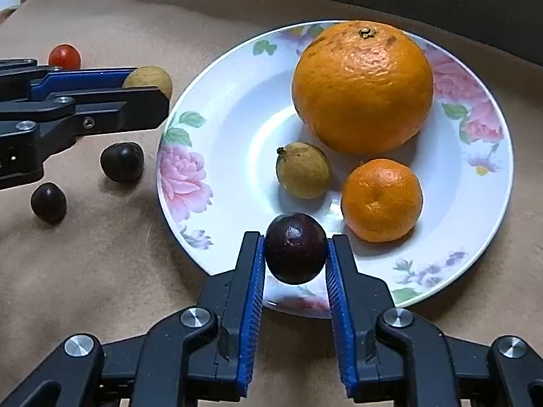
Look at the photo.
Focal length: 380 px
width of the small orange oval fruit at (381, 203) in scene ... 3.6 centimetres
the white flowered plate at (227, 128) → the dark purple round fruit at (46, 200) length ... 12.3 centimetres
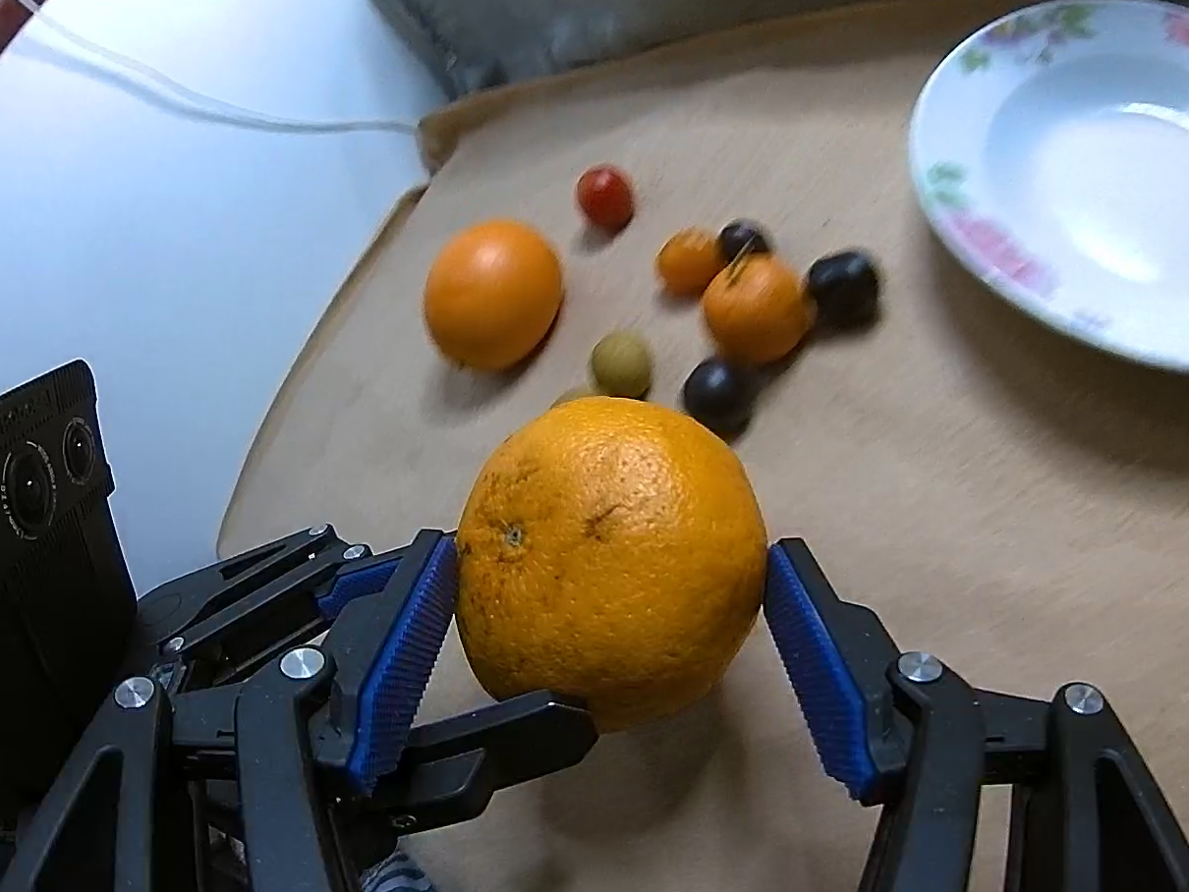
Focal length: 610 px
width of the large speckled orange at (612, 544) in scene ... 6.0 centimetres
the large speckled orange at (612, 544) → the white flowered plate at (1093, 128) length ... 22.8 centimetres
